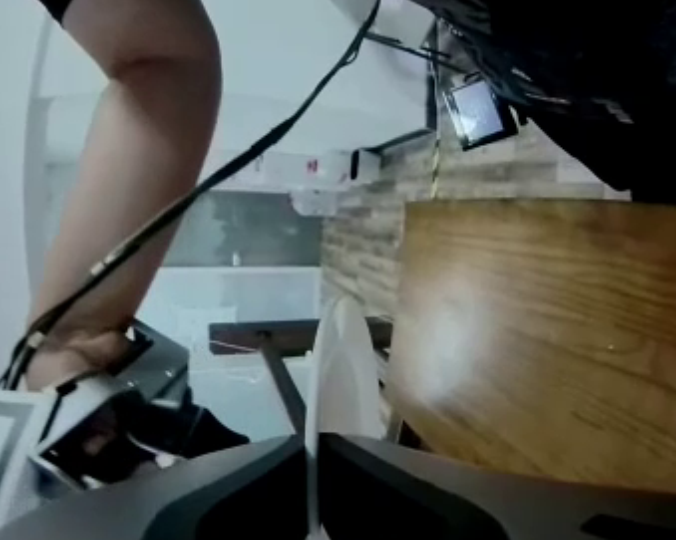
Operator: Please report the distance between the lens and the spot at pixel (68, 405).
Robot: 4.1in
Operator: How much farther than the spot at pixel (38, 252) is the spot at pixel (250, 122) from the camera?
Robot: 23.8in
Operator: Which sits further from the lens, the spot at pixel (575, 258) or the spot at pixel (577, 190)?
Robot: The spot at pixel (577, 190)
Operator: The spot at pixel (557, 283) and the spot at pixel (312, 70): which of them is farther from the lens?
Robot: The spot at pixel (312, 70)
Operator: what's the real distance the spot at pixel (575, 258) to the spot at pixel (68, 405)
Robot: 23.6in
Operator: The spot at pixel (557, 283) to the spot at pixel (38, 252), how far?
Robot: 79.4in
